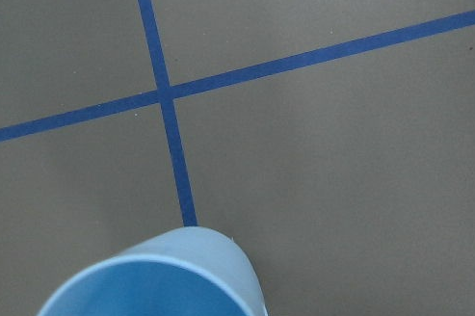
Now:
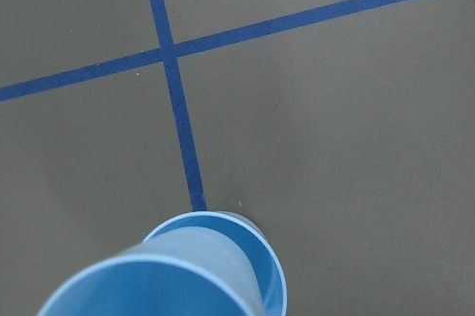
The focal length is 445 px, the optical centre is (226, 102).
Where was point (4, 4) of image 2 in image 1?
[12, 47]
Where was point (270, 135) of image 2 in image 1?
[260, 173]
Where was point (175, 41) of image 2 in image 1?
[172, 84]
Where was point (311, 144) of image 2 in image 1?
[299, 182]
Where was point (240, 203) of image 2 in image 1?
[232, 239]
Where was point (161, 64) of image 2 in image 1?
[158, 105]
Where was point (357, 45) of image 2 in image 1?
[343, 88]
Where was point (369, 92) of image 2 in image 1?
[354, 133]
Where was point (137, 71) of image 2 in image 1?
[136, 112]
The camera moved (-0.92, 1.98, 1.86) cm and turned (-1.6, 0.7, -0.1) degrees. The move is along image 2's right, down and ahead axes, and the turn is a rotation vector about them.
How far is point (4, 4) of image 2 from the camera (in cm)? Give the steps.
Same point in image 1: (12, 47)
Lens distortion: small
Corrected for the turn = (12, 47) rotated by (1.6, -0.7, 0.1) degrees = (5, 34)
Disparity in y = 34 - 4 = 30 px
Pixels from centre = 34 - 102 = -68 px
Depth = (focal length * move down - pixels from centre * move ahead) / disparity = (445 * 1.98 - (-68) * 1.86) / 30 = (881.1 - (-126.48)) / 30 = 1007.58 / 30 = 33.6 cm
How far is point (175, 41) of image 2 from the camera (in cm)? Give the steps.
Same point in image 1: (172, 84)
Lens distortion: small
Corrected for the turn = (172, 84) rotated by (1.6, -0.7, 0.1) degrees = (166, 71)
Disparity in y = 71 - 41 = 30 px
Pixels from centre = 71 - 102 = -31 px
Depth = (focal length * move down - pixels from centre * move ahead) / disparity = (445 * 1.98 - (-31) * 1.86) / 30 = (881.1 - (-57.66)) / 30 = 938.76 / 30 = 31.3 cm
